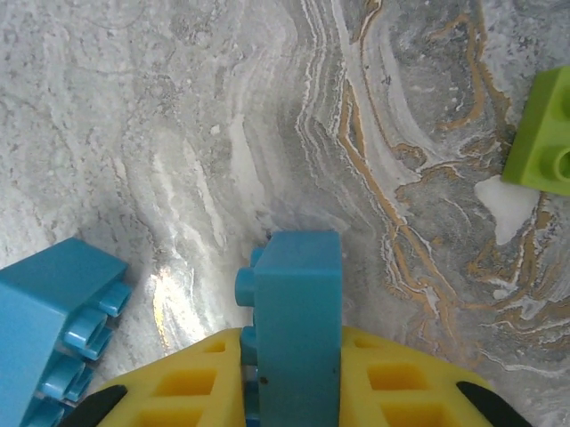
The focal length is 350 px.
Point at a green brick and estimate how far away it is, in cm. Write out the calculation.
Location: (543, 143)
Edge pixels: (536, 76), (536, 189)
Size in pixels = 189 - 76 = 113 px
Real size ≈ 3.2 cm
Distance = focal length * real size / size in pixels = 350 * 3.2 / 113 = 9.9 cm
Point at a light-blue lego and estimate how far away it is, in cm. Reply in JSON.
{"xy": [298, 303], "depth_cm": 7.6}
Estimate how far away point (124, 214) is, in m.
0.104
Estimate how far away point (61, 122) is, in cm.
9.9
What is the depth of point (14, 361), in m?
0.080
